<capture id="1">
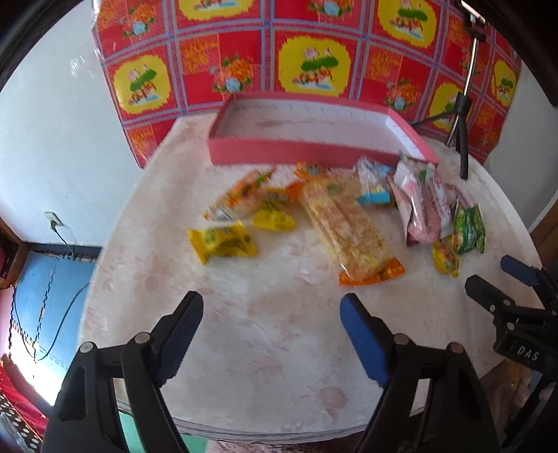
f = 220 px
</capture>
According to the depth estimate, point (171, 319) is 8 centimetres from the camera.
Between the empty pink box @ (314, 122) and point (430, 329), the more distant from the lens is the empty pink box @ (314, 122).
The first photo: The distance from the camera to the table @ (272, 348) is 12 centimetres.
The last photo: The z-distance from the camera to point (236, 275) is 15 centimetres.
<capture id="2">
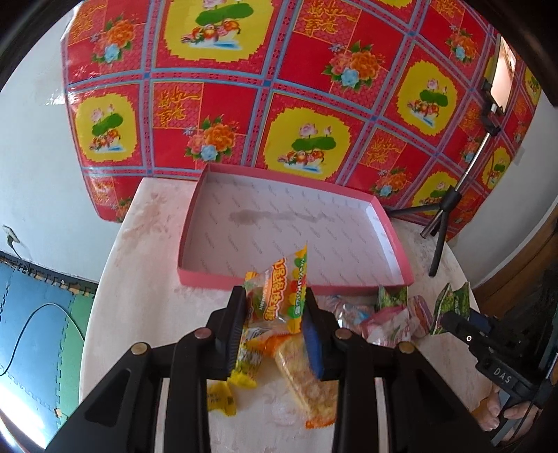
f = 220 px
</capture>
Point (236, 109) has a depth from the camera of 22 centimetres.
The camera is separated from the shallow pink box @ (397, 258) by 27 centimetres.
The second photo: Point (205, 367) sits 6 centimetres from the camera.
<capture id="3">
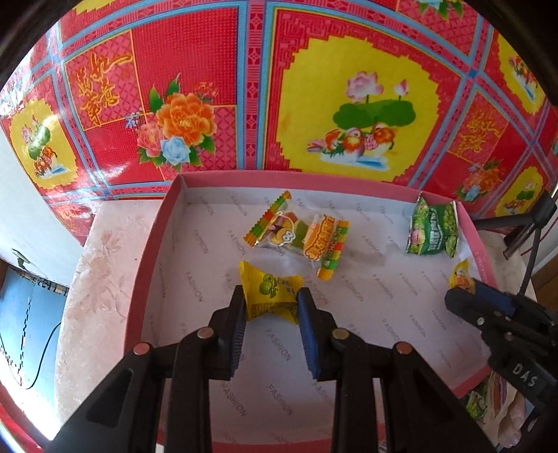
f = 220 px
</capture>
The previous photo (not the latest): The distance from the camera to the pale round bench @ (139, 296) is 17 centimetres.
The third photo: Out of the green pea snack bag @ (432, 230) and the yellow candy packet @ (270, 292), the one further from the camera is the green pea snack bag.
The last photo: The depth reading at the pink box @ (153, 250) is 12 centimetres.
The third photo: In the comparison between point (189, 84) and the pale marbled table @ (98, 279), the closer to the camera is point (189, 84).
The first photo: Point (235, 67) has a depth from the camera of 25 centimetres.
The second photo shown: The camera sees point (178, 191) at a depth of 27 centimetres.
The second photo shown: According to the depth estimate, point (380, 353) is 7 centimetres from the camera.
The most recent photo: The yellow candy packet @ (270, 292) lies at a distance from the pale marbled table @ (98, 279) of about 13 centimetres.
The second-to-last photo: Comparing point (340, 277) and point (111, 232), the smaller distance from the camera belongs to point (340, 277).
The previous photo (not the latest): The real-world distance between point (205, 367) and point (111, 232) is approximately 44 centimetres.
